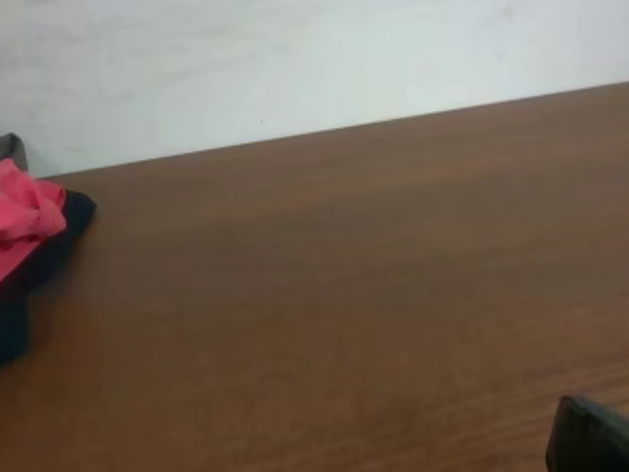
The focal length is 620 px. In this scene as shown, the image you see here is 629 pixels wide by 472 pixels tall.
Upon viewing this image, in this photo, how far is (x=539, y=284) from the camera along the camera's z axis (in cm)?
41.8

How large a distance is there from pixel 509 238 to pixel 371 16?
0.899 ft

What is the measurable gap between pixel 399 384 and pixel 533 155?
322 millimetres

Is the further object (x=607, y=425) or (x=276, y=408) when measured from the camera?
(x=276, y=408)

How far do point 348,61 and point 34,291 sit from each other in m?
0.374

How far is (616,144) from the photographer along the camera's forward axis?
59.4cm

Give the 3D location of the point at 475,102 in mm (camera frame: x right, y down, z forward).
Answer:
(175, -147, 687)

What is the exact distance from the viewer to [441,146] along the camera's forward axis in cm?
60.8

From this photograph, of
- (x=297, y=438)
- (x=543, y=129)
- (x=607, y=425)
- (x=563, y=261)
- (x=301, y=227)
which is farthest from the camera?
(x=543, y=129)

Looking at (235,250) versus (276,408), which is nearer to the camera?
(276,408)

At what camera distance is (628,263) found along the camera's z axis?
43.3cm

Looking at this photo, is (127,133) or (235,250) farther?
(127,133)

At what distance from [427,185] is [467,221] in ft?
0.217

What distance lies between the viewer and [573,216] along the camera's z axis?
48.8 cm

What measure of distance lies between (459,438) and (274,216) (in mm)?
248

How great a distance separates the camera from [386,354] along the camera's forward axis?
1.199 ft

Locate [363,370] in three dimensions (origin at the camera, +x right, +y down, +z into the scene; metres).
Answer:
(0.027, 0.076, 0.354)

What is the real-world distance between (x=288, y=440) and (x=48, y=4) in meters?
0.426

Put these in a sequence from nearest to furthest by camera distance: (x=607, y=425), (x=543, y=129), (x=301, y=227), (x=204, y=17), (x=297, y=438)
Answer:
1. (x=607, y=425)
2. (x=297, y=438)
3. (x=301, y=227)
4. (x=204, y=17)
5. (x=543, y=129)

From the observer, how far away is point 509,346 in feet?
1.207

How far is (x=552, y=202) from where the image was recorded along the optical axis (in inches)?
19.93

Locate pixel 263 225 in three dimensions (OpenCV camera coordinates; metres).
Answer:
(-0.042, -0.009, 0.494)

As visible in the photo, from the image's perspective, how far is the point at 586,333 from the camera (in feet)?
1.233
